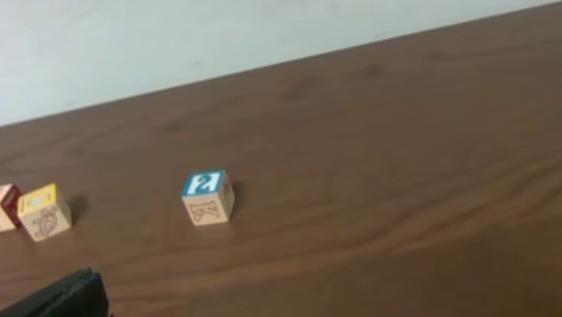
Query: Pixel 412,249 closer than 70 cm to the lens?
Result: Yep.
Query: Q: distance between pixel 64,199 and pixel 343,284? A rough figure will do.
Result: Roughly 26 cm.
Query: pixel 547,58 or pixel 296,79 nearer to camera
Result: Closer: pixel 547,58
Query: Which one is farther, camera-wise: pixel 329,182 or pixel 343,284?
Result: Pixel 329,182, it's more distant.
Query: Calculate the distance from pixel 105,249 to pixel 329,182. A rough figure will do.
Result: Just about 18 cm.
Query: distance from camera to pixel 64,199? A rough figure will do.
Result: Looks like 44 cm.
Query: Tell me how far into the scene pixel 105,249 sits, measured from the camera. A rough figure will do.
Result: Close to 40 cm.
